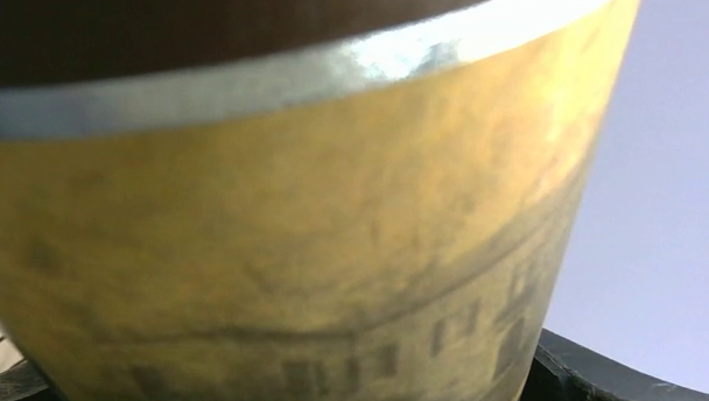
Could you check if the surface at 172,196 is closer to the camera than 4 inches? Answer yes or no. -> Yes.
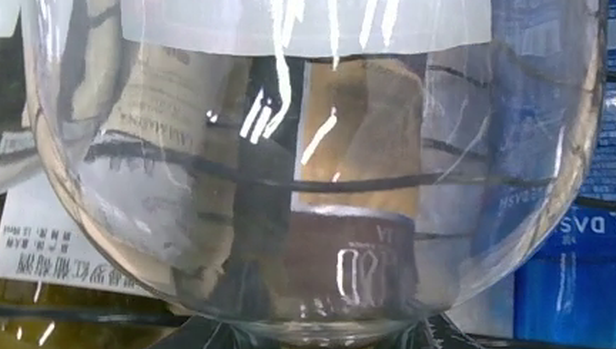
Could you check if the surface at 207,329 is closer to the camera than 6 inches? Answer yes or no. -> Yes.
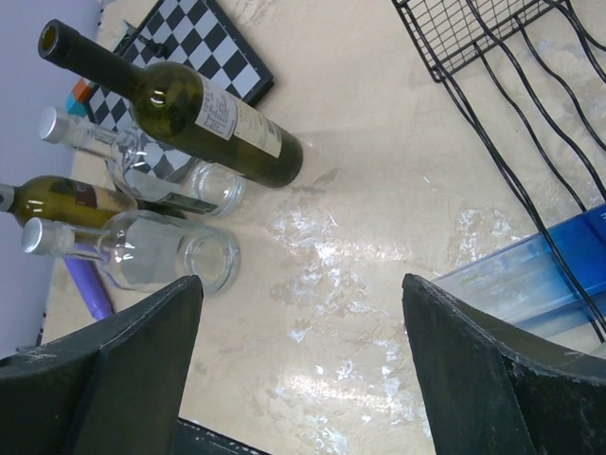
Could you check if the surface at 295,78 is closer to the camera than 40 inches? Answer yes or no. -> Yes.
